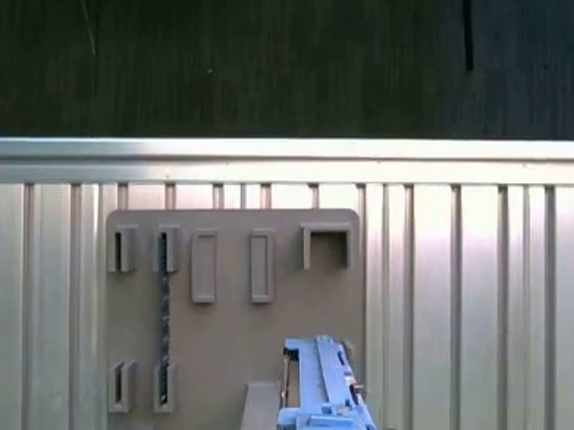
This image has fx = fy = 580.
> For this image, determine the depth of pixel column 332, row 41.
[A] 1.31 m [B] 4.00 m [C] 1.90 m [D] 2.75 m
A
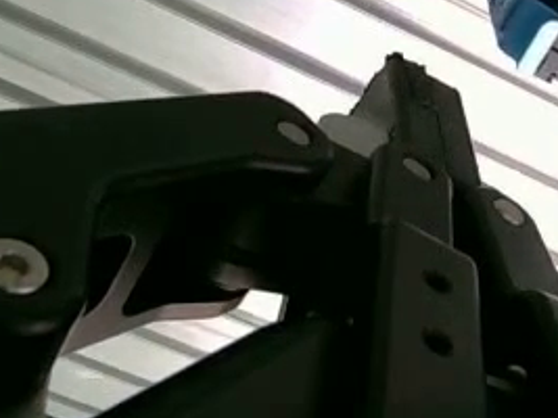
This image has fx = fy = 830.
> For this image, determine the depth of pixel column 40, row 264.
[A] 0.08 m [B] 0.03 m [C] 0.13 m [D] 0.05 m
A
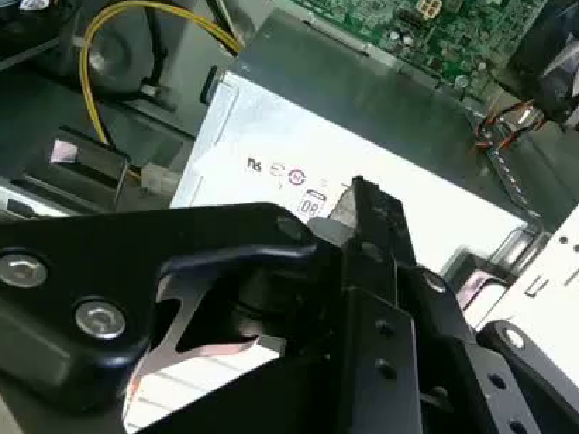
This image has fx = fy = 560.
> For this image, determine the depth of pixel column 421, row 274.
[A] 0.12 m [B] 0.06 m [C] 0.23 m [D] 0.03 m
A
